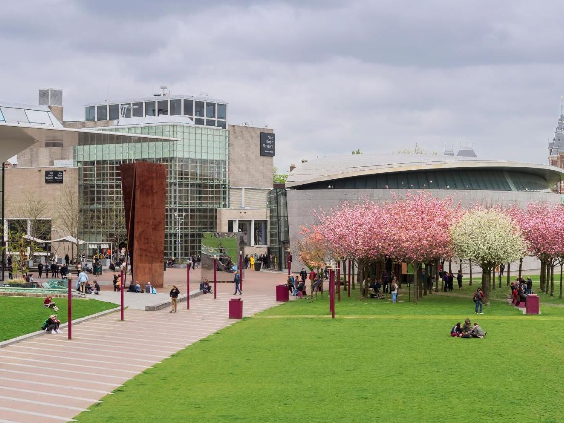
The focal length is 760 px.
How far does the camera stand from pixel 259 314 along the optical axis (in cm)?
3769

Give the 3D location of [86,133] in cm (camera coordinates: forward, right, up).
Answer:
(3958, -1021, 407)

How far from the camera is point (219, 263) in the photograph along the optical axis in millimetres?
56476

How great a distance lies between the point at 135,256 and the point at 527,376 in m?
31.1

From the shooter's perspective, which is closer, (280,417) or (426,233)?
(280,417)

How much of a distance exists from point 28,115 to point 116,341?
47.4ft

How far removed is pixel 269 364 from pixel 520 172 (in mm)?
59397

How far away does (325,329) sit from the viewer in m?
31.8

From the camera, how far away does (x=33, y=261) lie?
6922cm

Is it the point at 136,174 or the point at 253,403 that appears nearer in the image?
the point at 253,403

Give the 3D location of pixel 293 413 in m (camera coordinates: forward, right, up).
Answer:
(17.97, 0.27, -4.79)

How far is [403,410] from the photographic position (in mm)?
18089

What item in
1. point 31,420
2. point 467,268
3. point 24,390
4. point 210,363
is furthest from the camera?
point 467,268

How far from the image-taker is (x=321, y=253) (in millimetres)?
52777

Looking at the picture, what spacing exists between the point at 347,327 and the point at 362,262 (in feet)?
46.6

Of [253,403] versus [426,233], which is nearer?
[253,403]

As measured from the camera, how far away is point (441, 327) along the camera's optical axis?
32020 millimetres

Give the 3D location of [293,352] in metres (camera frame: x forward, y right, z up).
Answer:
(26.03, 0.41, -4.86)

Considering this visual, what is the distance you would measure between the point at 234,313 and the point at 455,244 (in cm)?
1531

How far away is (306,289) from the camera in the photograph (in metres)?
53.6

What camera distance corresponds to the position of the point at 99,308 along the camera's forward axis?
1472 inches

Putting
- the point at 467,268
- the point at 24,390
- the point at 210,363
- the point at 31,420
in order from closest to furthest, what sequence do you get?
the point at 31,420
the point at 24,390
the point at 210,363
the point at 467,268

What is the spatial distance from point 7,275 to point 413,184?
1424 inches
